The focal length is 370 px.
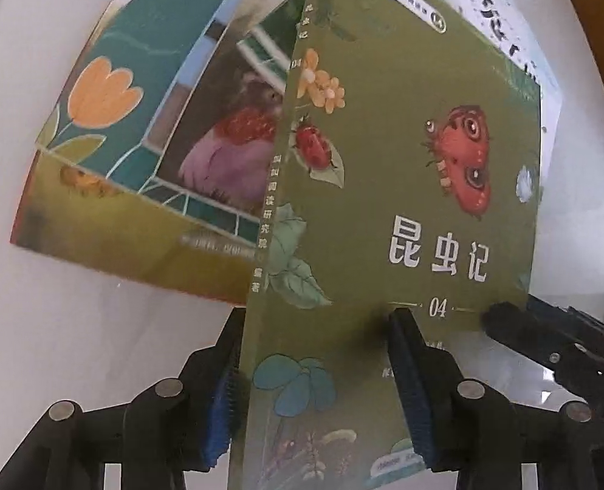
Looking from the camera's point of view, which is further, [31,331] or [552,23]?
[552,23]

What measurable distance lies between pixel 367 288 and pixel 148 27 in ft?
0.471

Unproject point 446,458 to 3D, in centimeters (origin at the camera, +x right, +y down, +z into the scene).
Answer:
(3.0, 4.6, 6.5)

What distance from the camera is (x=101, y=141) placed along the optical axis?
0.417 feet

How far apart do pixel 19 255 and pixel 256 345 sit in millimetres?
110

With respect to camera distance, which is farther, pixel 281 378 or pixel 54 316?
pixel 54 316

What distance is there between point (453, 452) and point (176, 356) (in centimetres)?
11.3

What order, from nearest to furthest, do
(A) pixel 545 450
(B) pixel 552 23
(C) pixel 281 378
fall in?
(A) pixel 545 450 → (C) pixel 281 378 → (B) pixel 552 23

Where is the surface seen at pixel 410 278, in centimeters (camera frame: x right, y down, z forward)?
(4.0, 1.3, 13.5)

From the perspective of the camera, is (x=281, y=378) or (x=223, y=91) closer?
(x=281, y=378)

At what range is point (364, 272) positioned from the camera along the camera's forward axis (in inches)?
4.84

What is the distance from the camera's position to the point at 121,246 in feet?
0.433

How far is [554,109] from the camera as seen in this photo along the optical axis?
0.834 ft

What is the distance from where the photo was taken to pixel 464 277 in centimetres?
15.1

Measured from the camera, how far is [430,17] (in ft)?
0.446

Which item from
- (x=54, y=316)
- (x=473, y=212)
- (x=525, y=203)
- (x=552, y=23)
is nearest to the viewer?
(x=54, y=316)

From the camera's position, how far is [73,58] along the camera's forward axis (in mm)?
137

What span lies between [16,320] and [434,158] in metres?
0.187

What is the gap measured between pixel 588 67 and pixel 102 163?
500 mm

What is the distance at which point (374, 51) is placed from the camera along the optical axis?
0.393ft

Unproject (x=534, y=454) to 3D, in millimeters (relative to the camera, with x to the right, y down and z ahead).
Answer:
(50, 48, 61)

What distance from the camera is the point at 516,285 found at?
0.577 ft

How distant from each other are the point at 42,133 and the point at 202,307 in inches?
3.89
